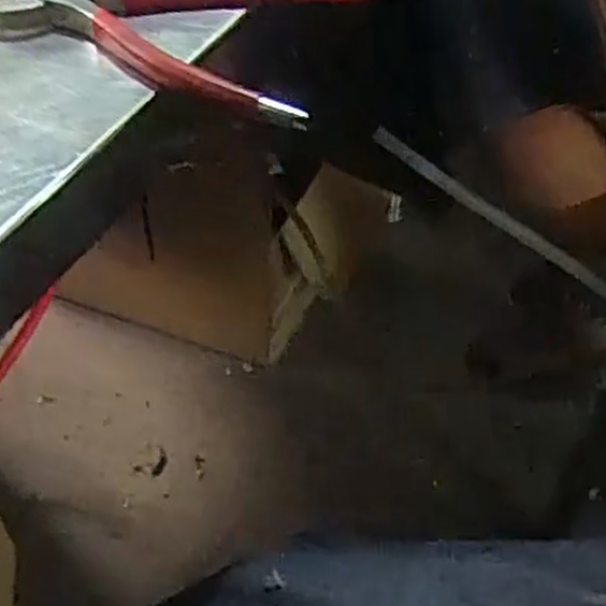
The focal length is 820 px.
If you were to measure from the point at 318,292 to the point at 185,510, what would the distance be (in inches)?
12.89

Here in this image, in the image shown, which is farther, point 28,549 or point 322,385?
point 322,385

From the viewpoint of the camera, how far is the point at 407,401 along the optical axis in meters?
1.163

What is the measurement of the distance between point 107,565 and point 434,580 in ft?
2.192

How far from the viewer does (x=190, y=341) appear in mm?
1224

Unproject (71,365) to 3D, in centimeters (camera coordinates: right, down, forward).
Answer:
(-33.1, 9.0, 116.1)

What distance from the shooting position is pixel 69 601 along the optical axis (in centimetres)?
96.0

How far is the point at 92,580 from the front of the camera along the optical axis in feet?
3.209

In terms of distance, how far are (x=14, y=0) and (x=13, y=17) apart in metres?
0.010

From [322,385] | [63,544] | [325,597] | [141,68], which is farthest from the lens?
[322,385]

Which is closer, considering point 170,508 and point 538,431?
point 538,431

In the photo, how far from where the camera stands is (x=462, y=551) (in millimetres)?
437

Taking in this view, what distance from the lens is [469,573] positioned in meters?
0.418

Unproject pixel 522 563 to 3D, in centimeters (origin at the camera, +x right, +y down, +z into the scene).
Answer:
(11.0, 13.1, 41.6)

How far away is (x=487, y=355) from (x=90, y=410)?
1.890 feet

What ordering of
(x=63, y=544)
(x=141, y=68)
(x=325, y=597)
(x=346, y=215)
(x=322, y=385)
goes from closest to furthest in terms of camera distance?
(x=141, y=68) → (x=325, y=597) → (x=346, y=215) → (x=63, y=544) → (x=322, y=385)

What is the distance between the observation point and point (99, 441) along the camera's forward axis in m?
1.118

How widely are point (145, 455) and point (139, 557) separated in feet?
0.450

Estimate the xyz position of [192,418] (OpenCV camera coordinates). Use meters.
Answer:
(-0.149, 0.156, 1.102)

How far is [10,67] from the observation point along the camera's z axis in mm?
365

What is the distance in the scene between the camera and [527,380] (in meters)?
0.852

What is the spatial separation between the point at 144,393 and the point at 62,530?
0.737 feet
